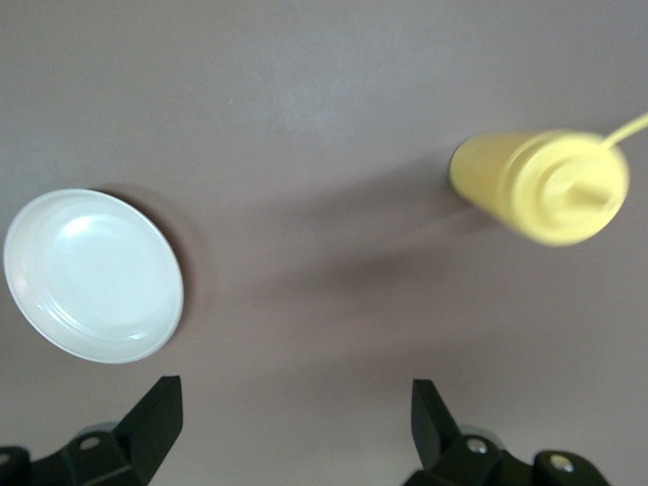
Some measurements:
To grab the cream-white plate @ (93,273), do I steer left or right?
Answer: left
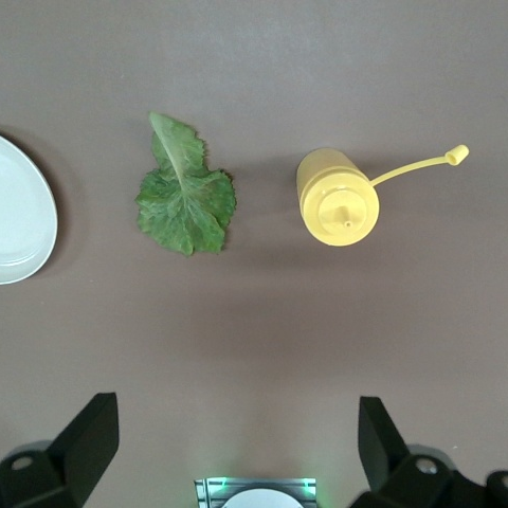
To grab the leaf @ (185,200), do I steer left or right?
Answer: left
